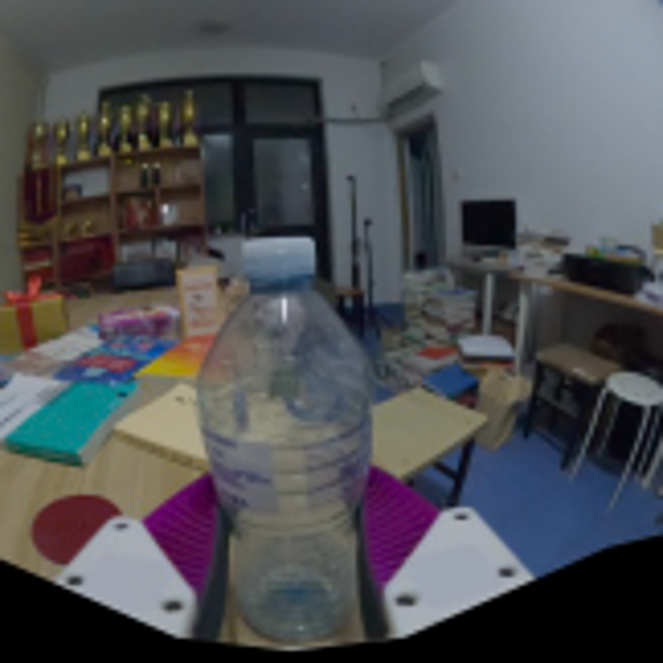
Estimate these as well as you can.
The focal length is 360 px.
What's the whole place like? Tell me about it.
It is a cluttered indoor room with a blue floor, pale walls and an air conditioner mounted high up. Gold trophies line the top of a wooden shelf unit on the left, while a desk with a black monitor stands on the right. Books and papers are piled on the floor and spread over the table in front.
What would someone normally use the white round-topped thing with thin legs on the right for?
Sitting on
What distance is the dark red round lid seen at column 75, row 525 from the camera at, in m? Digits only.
0.20
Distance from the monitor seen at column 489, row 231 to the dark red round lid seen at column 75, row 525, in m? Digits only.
2.80
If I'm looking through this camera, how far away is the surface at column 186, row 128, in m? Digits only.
2.76
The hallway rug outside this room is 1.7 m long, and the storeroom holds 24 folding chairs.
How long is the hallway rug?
The hallway rug is 1.7 m long.
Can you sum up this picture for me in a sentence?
A gripper with purple ribbed fingers is around a clear plastic bottle at a wooden table in a cluttered room.
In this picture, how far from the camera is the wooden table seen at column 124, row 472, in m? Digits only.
0.29
